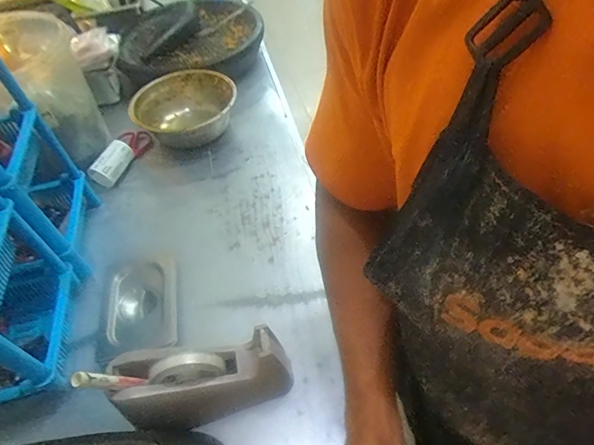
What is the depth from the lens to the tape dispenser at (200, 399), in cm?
51.2
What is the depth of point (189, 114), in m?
0.86
